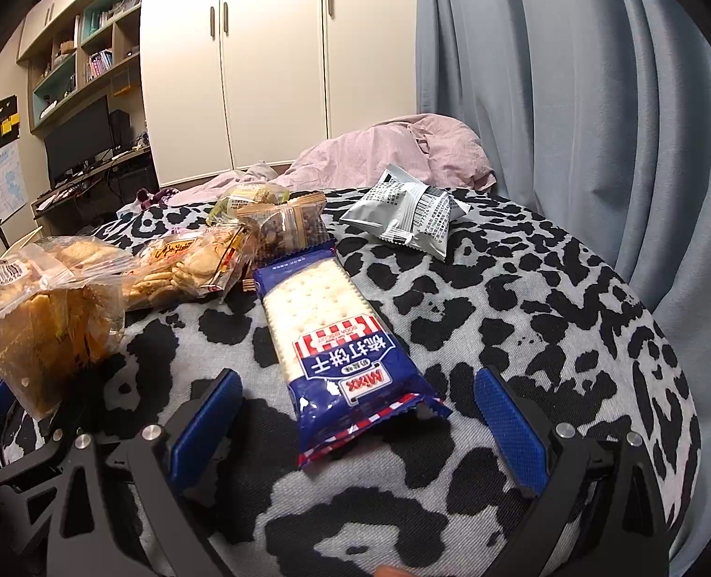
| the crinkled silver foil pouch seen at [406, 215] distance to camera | 19.8 cm. |
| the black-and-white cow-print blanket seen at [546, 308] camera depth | 15.0 cm. |
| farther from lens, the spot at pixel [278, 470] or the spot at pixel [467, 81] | The spot at pixel [467, 81]. |
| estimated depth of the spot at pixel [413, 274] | 18.3 cm. |
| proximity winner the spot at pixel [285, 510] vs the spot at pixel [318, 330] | The spot at pixel [285, 510]. |
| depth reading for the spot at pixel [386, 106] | 104.6 cm. |
